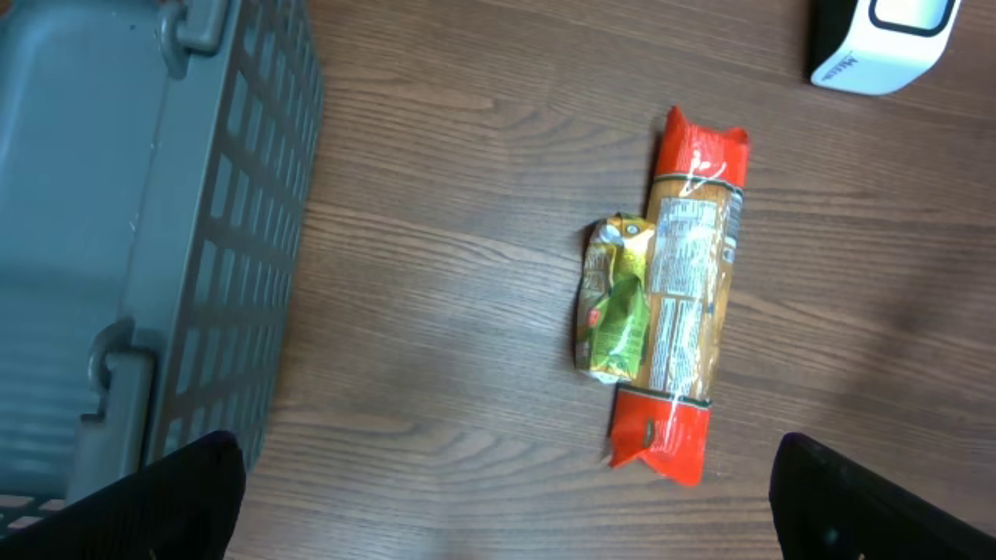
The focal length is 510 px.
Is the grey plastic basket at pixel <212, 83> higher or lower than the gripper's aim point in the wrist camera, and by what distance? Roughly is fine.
up: 57 millimetres
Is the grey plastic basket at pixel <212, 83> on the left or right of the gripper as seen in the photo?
left
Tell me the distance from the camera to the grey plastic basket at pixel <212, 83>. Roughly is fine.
184 millimetres
